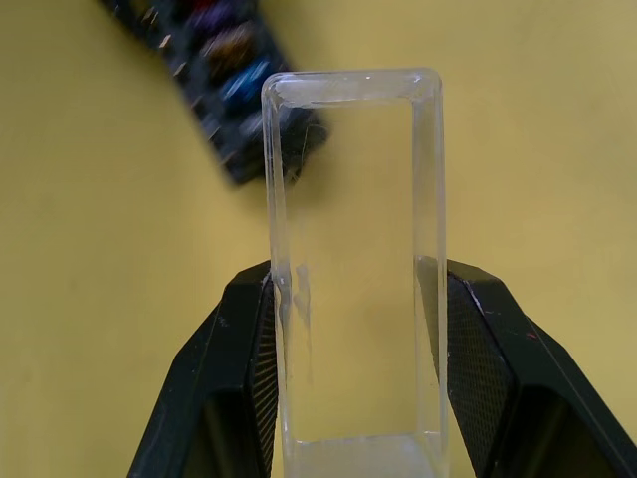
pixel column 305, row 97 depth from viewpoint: 0.098 m
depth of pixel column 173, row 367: 0.064 m
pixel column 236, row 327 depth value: 0.068 m
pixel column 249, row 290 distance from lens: 0.076 m
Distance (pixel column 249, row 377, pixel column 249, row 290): 0.019 m
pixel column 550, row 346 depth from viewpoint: 0.063 m
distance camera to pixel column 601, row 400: 0.059 m
